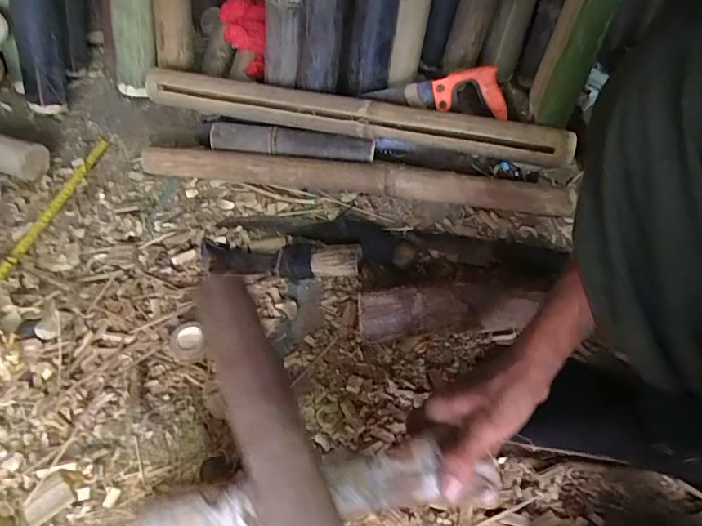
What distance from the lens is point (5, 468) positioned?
0.520 m

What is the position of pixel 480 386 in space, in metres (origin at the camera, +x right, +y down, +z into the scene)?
(0.109, 0.104, 0.397)

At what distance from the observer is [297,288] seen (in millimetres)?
649

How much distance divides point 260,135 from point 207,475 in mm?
490

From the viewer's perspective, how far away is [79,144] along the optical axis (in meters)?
0.815

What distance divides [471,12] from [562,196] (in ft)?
1.126

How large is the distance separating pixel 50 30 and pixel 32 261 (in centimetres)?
40.7

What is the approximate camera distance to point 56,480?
0.513m

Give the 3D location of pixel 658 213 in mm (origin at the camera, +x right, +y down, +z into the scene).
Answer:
(175, -28, 270)

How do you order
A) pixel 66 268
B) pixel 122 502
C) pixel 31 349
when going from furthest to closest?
pixel 66 268
pixel 31 349
pixel 122 502

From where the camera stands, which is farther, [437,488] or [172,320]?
[172,320]

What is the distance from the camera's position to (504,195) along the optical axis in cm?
68.7

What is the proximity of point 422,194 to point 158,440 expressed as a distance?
477 millimetres

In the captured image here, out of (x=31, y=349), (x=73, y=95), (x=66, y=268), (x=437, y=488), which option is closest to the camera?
(x=437, y=488)

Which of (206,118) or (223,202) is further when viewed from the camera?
(206,118)

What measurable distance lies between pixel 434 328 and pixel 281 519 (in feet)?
0.970

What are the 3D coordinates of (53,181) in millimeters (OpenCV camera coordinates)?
(-484, -132, 770)

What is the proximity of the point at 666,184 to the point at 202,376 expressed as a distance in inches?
20.21

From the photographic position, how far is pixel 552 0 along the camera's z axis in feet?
2.515

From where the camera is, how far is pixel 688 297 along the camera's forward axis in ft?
1.000

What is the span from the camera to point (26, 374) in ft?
1.885

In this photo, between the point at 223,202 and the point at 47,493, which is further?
the point at 223,202

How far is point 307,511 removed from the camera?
12.91 inches
